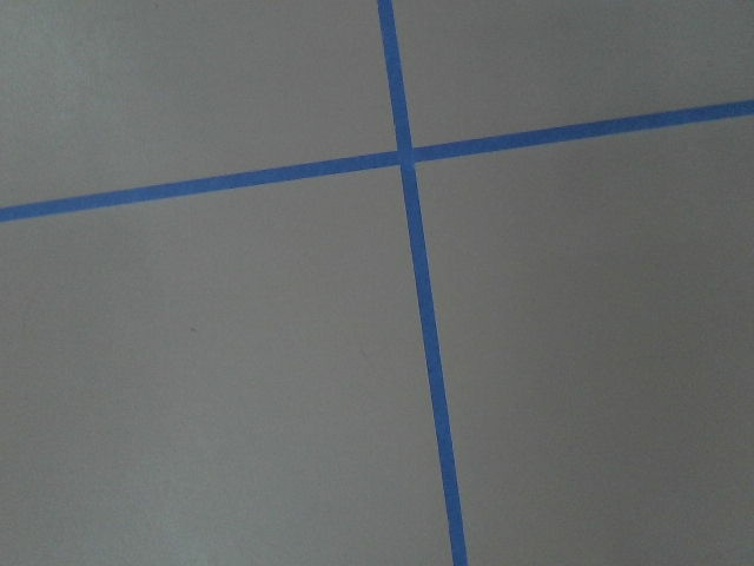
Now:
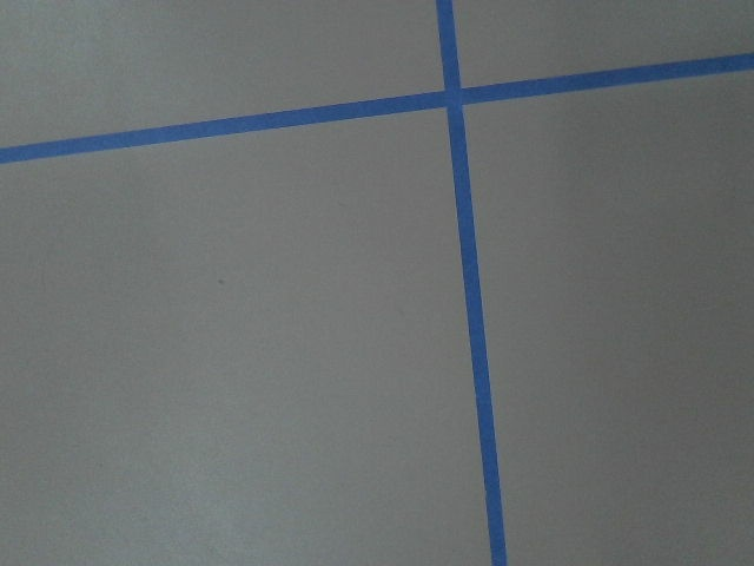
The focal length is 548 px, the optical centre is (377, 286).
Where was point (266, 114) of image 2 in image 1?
[234, 175]
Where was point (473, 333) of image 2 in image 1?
[431, 370]
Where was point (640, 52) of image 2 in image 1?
[571, 113]
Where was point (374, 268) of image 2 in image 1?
[338, 313]
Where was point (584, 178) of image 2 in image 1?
[527, 226]
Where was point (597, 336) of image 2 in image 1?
[545, 370]
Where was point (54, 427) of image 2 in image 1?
[37, 473]
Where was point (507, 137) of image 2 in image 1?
[455, 191]
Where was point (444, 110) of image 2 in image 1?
[398, 167]
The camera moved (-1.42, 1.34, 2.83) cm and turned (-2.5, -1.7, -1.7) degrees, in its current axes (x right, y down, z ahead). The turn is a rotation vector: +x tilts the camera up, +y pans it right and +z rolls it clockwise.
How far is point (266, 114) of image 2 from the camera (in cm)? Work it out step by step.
In image 1: (234, 175)
Lens distortion: small
Without the rotation = (234, 175) rotated by (2.5, 1.7, 1.7) degrees = (254, 147)
Shift in y = 147 − 114 = 33 px
Pixels from centre = 147 − 286 = -139 px
Depth = (focal length × move down − pixels from centre × move ahead) / shift = (548 × 1.34 − (-139) × 2.83) / 33 = (734.32 − (-393.37)) / 33 = 1127.69 / 33 = 34.2 cm
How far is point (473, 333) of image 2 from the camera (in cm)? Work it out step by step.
In image 1: (431, 370)
Lens distortion: small
Without the rotation = (431, 370) rotated by (2.5, 1.7, 1.7) degrees = (445, 348)
Shift in x = 445 − 473 = -28 px
Pixels from centre = 445 − 377 = 68 px
Depth = (focal length × move right − pixels from centre × move ahead) / shift = (548 × (-1.42) − 68 × 2.83) / (-28) = (-778.16 − 192.44) / (-28) = -970.6 / (-28) = 34.7 cm
